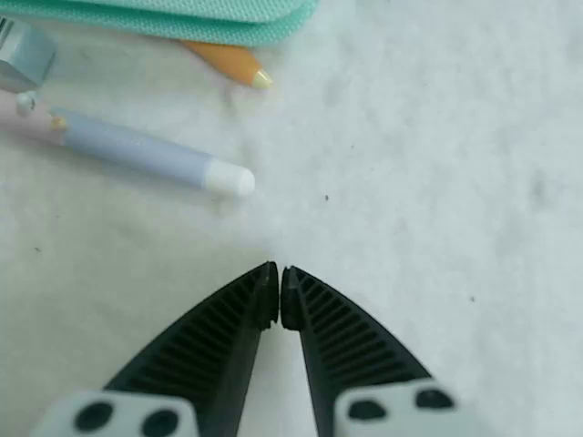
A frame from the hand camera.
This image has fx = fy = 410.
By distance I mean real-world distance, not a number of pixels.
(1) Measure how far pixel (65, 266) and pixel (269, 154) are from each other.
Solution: About 85 millimeters
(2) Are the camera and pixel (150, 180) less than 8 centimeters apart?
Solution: Nope
